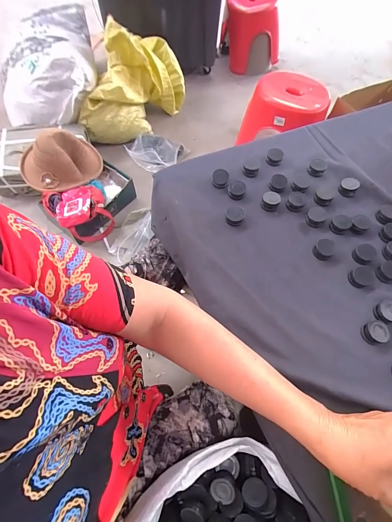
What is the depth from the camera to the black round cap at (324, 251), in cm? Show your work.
Opposite edges: (312, 249), (334, 249)
True span parallel to the image plane ≈ 3.8 cm
Apparent span = 334 − 312 = 22 px
Focal length ≈ 280 px
Depth = focal length × true span ÷ apparent span = 280 × 3.8 ÷ 22 = 48.4 cm
